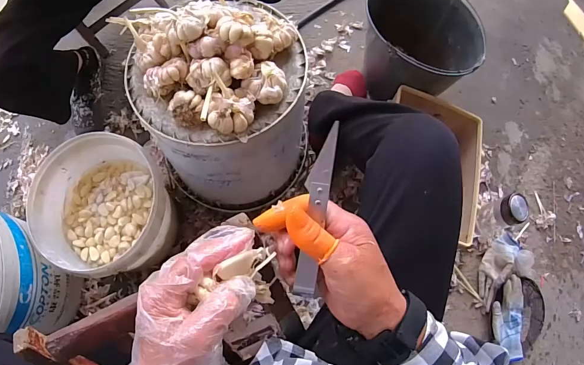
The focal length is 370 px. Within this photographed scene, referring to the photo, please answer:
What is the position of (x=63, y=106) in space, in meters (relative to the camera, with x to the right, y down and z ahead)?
(-0.500, -0.183, 0.697)

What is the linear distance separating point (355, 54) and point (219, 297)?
0.85 metres

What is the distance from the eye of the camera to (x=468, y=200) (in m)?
0.74

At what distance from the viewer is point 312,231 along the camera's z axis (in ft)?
0.89

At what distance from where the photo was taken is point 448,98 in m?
0.97

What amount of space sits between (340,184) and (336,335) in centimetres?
54.6

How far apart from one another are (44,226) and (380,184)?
583mm

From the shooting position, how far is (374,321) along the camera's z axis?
275mm

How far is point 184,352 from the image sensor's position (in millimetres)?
217

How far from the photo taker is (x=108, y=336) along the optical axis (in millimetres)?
316

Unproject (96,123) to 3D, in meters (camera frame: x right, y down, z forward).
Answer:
(-0.482, -0.157, 0.822)

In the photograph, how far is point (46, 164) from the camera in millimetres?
563

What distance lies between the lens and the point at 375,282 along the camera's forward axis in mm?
269

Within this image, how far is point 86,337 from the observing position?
0.975 ft

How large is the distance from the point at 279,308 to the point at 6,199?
0.84 m

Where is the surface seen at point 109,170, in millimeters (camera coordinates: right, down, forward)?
(-371, -29, 691)
